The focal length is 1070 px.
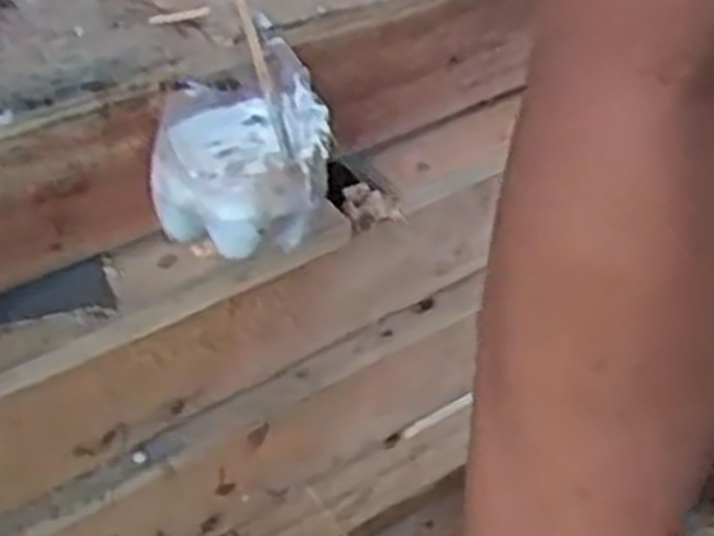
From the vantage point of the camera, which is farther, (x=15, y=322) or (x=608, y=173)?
(x=15, y=322)

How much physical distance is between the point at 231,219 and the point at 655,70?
0.141 metres

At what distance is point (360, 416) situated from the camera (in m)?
0.462

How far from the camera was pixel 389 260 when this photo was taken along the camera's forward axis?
0.433m

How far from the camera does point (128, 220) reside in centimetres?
36.5

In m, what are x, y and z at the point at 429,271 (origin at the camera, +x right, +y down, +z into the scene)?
(0.031, 0.001, 0.455)

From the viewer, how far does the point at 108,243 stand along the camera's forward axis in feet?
1.202

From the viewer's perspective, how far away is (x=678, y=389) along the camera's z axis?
10.58 inches

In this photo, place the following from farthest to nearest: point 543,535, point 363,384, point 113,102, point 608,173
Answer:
point 363,384 → point 113,102 → point 543,535 → point 608,173

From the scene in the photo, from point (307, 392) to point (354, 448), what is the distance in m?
0.059

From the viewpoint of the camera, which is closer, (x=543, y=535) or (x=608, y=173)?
(x=608, y=173)

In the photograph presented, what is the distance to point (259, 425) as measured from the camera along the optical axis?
1.371 feet

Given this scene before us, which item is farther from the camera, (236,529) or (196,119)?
(236,529)

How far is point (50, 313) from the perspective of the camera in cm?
35.7

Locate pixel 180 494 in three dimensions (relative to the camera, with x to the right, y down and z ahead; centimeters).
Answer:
(-6.8, 8.7, 41.7)

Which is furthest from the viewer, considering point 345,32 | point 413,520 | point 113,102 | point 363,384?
point 413,520

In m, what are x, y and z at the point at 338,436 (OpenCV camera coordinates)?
(-0.008, 0.072, 0.461)

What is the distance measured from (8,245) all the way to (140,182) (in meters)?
0.047

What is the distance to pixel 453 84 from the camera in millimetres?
433

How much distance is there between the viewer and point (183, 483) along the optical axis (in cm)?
41.4

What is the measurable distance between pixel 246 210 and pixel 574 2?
124 millimetres

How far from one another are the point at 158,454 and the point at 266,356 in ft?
0.181

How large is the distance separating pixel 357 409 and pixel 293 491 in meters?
0.047
